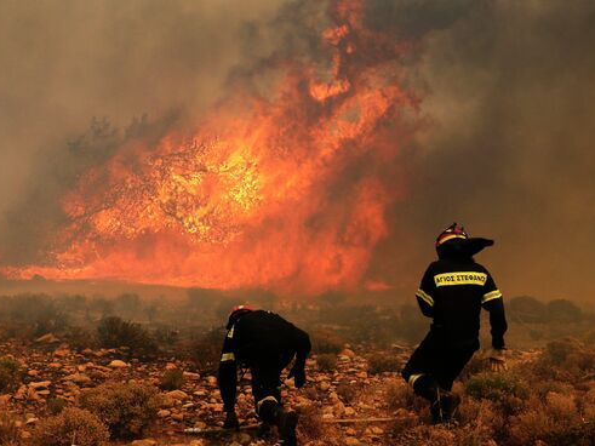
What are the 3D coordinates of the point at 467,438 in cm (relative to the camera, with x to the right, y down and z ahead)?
(241, 306, 570)

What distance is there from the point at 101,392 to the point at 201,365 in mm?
3711

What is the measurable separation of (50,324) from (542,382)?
17291mm

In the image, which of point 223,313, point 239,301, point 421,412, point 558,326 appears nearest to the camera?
point 421,412

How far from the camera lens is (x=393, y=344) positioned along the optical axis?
57.8 ft

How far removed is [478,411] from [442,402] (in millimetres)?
1612

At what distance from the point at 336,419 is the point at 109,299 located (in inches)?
1196

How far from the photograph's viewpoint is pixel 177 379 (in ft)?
30.0

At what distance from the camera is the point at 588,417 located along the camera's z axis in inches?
248

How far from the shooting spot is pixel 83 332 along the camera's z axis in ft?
48.5

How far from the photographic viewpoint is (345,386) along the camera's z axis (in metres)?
9.35

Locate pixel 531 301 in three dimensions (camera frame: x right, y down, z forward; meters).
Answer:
(17.49, 5.89, 29.95)

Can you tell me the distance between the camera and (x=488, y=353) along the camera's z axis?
5756 mm

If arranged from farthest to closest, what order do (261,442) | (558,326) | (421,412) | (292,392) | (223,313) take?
(223,313)
(558,326)
(292,392)
(421,412)
(261,442)

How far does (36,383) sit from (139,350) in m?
3.91

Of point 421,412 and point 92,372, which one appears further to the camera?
point 92,372

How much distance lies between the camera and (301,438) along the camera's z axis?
6432mm

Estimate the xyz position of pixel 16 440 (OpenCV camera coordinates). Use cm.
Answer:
(-395, 307, 575)

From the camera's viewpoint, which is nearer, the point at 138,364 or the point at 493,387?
the point at 493,387

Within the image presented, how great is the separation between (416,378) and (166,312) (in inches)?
1117

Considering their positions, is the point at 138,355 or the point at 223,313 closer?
the point at 138,355

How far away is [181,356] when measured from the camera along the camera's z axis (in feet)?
39.1

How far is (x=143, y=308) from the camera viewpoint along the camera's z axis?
3371 cm
